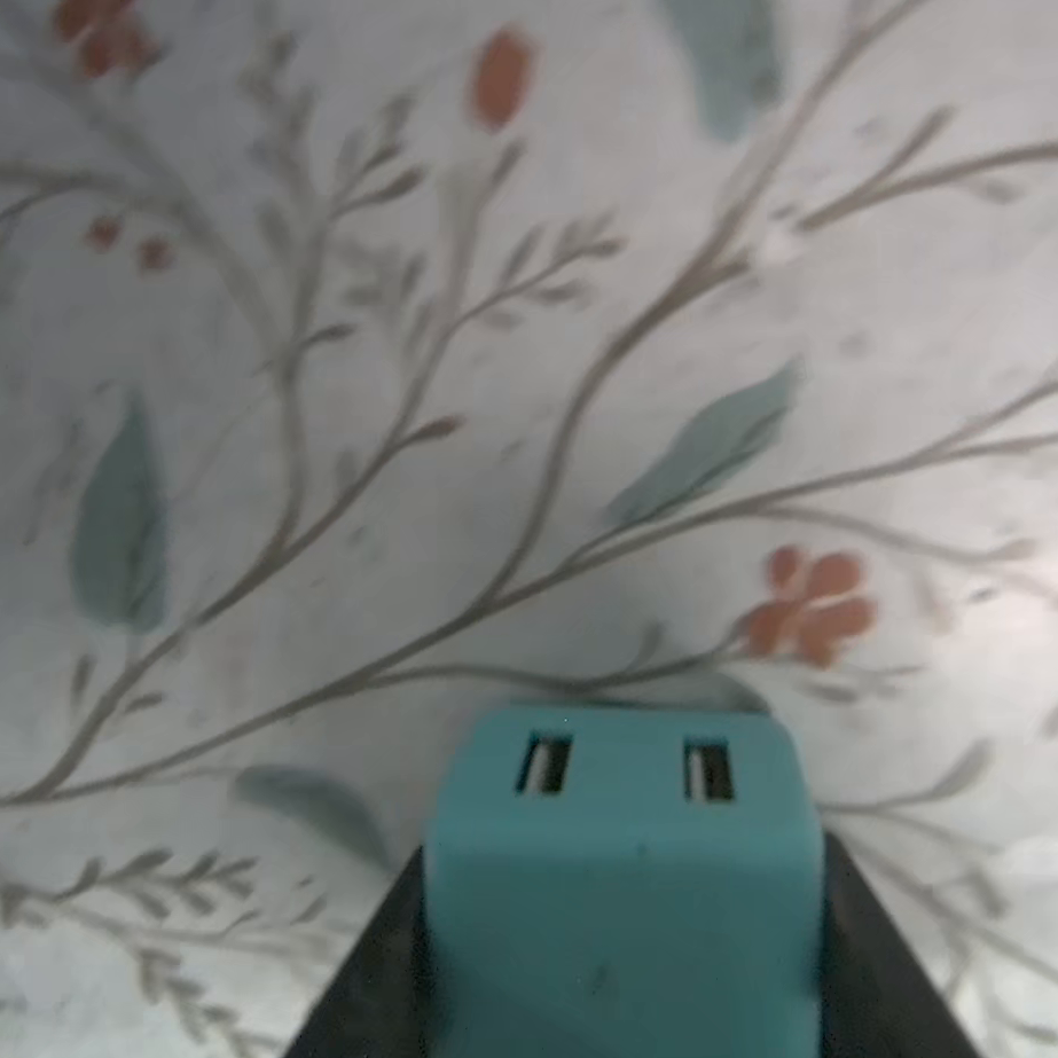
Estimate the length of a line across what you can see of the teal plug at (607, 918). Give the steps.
True size: about 4.0 cm
Edge pixels: (424, 918), (823, 918)
Size in pixels = 823 - 424 = 399 px
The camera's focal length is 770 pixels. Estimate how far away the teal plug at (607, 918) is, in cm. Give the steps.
Distance = focal length * true size / size in pixels = 770 * 4.0 / 399 = 7.7 cm
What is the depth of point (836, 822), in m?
0.099
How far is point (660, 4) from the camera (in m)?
0.082
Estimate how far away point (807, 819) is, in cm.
7.9
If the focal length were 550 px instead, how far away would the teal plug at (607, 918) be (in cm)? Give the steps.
Distance = focal length * true size / size in pixels = 550 * 4.0 / 399 = 5.5 cm
